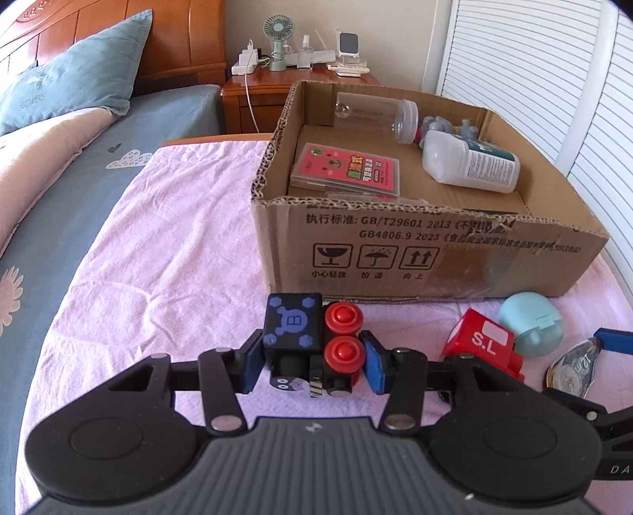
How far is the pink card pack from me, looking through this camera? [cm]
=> 23.3 centimetres
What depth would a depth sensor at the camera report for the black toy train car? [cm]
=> 13.5 centimetres
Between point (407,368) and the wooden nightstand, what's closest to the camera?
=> point (407,368)
